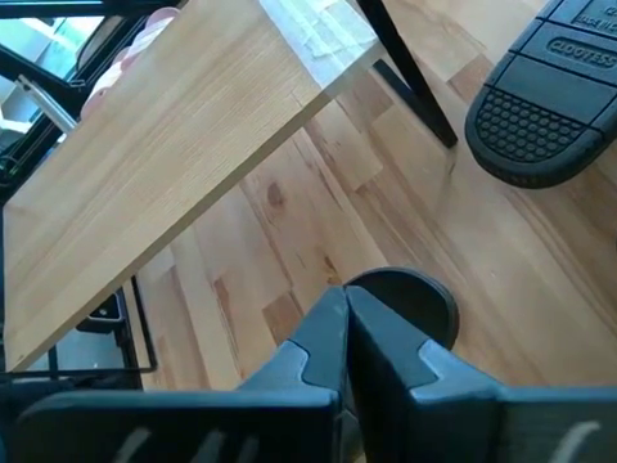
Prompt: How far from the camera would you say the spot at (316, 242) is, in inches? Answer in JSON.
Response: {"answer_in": 15.8}

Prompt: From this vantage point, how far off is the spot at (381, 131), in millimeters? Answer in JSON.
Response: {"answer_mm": 395}

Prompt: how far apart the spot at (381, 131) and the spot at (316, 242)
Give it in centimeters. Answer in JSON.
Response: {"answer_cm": 12.1}

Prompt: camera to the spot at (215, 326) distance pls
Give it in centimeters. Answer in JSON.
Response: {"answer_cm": 44.2}

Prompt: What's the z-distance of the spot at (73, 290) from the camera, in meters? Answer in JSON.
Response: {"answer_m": 0.329}

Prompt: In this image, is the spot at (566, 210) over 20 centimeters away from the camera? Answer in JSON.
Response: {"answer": true}

